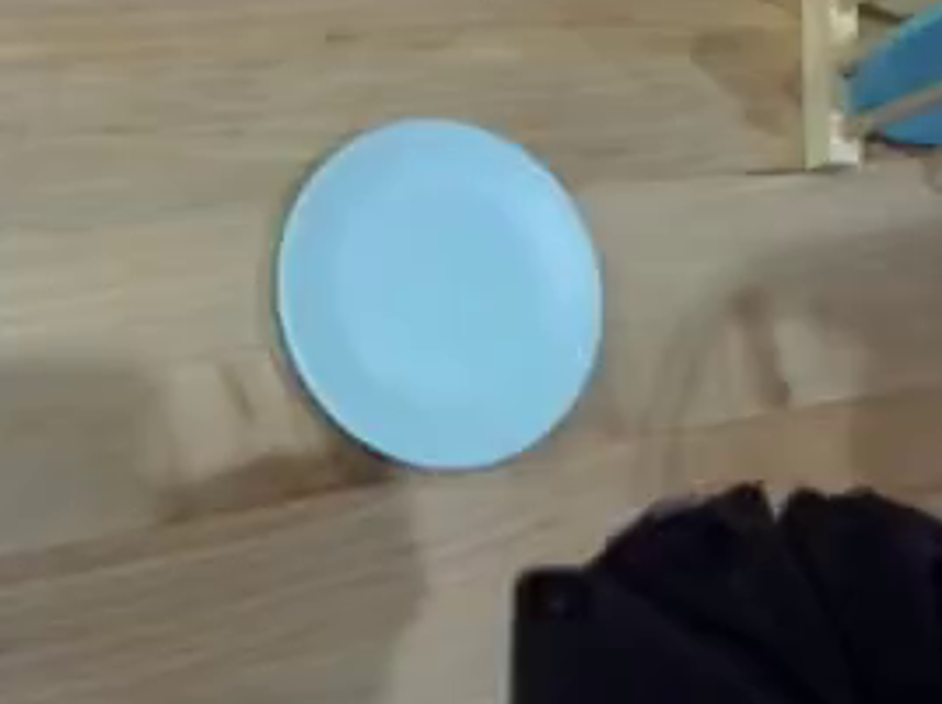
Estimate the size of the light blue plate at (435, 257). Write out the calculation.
True span ≈ 11.4 cm
Edges: (439, 120), (439, 467)
Span in pixels = 467 − 120 = 347 px
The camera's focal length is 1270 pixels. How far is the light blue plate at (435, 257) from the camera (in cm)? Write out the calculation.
Distance = focal length × true span / span in pixels = 1270 × 11.4 / 347 = 41.7 cm
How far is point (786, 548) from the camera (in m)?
0.176
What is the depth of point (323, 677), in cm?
39.7
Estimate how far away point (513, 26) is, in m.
0.444
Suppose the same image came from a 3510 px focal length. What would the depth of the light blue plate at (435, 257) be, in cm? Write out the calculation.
Distance = focal length × true span / span in pixels = 3510 × 11.4 / 347 = 115.3 cm
